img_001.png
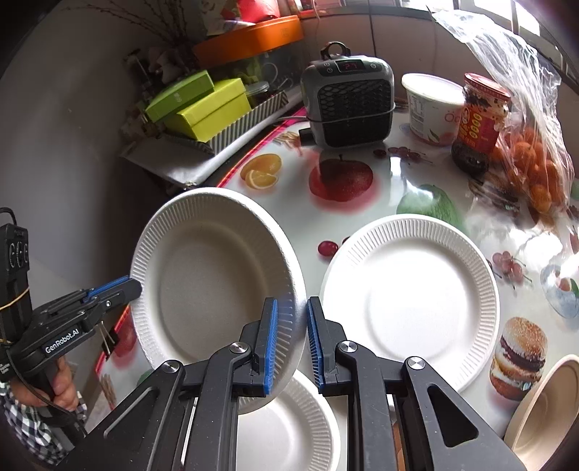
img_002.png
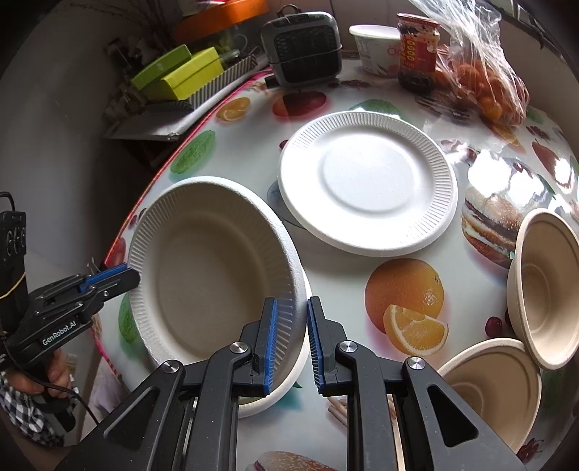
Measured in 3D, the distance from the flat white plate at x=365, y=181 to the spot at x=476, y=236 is 120 mm.
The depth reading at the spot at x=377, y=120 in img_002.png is 209 mm.
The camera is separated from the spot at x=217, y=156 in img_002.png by 275 mm.
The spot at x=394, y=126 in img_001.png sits 303 mm from the camera.
